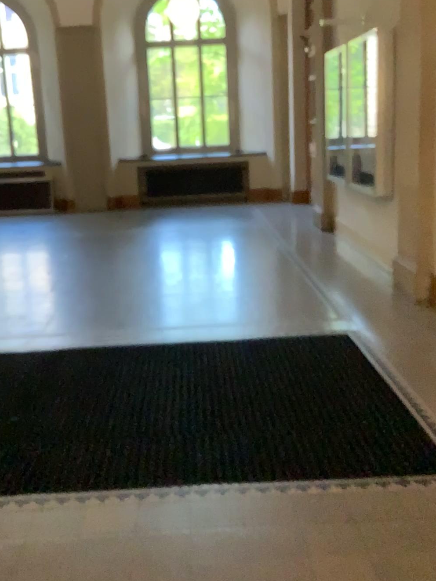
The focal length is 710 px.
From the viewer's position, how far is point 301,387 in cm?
398

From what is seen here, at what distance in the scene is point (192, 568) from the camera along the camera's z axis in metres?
2.38

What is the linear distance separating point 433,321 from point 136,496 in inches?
114

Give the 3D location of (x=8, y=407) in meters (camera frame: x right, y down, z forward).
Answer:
(-1.14, 0.63, 3.85)

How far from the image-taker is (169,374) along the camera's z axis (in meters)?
4.32

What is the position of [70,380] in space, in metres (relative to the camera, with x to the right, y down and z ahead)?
(-0.88, 0.54, 4.23)

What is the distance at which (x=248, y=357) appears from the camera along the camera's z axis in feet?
14.9

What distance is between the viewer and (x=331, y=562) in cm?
241

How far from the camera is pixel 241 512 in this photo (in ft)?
8.96

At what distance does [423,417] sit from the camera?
350cm

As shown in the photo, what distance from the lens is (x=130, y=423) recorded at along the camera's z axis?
3.59m

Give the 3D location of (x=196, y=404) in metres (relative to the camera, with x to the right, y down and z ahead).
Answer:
(-0.12, 0.60, 3.82)

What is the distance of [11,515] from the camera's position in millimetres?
2753
